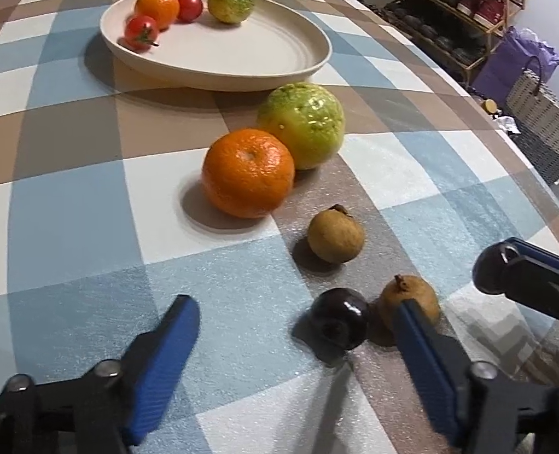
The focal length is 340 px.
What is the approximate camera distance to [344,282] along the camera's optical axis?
0.157 metres

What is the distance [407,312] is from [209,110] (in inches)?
6.67

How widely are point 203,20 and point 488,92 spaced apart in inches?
53.99

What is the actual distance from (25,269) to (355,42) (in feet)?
1.303

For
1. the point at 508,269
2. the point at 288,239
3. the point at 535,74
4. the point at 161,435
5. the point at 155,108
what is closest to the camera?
the point at 161,435

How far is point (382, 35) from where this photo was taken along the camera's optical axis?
0.414m

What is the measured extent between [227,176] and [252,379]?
0.272 ft

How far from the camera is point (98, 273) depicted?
4.97 inches

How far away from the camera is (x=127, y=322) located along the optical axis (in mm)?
119

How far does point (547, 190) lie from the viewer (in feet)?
0.968

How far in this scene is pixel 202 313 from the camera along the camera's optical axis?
13.1 cm

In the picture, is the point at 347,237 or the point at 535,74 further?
the point at 535,74

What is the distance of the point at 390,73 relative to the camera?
0.328 meters

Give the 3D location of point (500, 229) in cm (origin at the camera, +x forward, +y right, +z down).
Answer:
(22.0, 17.1, 0.4)

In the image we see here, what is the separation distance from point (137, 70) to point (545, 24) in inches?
69.41

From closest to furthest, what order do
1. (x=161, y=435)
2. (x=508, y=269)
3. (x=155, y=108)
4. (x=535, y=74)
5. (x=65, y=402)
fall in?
(x=65, y=402) < (x=161, y=435) < (x=508, y=269) < (x=155, y=108) < (x=535, y=74)

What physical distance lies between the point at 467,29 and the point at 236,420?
184.2cm

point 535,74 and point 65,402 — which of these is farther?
point 535,74

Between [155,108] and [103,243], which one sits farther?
[155,108]

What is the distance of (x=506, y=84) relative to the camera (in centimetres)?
104.3

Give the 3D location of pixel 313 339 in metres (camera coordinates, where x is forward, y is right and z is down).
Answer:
(0.136, 0.014, 0.048)

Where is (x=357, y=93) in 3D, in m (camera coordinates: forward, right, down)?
(0.272, 0.067, -0.117)

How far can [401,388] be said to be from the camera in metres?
0.131
